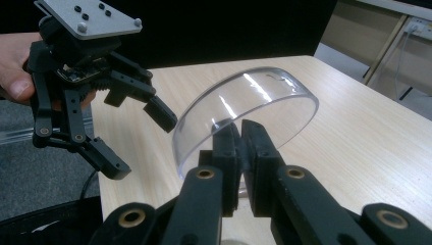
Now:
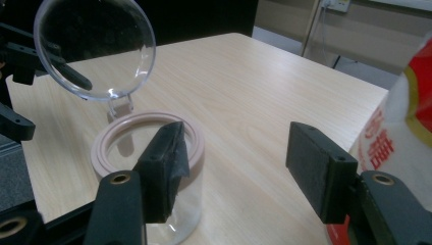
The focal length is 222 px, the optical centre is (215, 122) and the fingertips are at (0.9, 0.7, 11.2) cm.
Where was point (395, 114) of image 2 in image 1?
out of view
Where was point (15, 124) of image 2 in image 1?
[115, 168]
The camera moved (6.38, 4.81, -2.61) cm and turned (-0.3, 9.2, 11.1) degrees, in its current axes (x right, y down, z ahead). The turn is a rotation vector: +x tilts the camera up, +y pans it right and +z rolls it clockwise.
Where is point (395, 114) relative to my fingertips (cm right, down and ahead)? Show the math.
In image 1: out of view, so can't triangulate
Estimated depth: about 14.4 cm
Right of the camera = (x - centre x) * depth / focal length = (395 - 215) * 14.4 / 222 = 11.7 cm
Down from the camera = (y - centre y) * depth / focal length = (114 - 122) * 14.4 / 222 = -0.5 cm
Offset = (right, down, depth) - fingertips = (11.7, -0.5, 14.4) - (0.9, 0.7, 11.2) = (10.8, -1.2, 3.2) cm
Between the fingers? no
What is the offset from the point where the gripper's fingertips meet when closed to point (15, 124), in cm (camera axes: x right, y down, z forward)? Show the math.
In image 1: (115, 168)
Lens distortion: small
With the camera's turn undone = (115, 168) rotated by (0.3, -9.2, -11.1) degrees = (81, 194)
Shift in y = 194 - 124 = 70 px
Pixels from centre = 194 - 122 = 72 px
Depth = (focal length * move down - pixels from centre * move ahead) / shift = (222 * 4.81 - 72 * (-2.61)) / 70 = (1067.82 - (-187.92)) / 70 = 1255.74 / 70 = 17.9 cm
Right of the camera: about -16.3 cm
Down from the camera: about 0.1 cm
Offset = (right, down, depth) - fingertips = (-16.3, 0.1, 17.9) - (0.9, 0.7, 11.2) = (-17.2, -0.6, 6.7) cm
Between the fingers? no
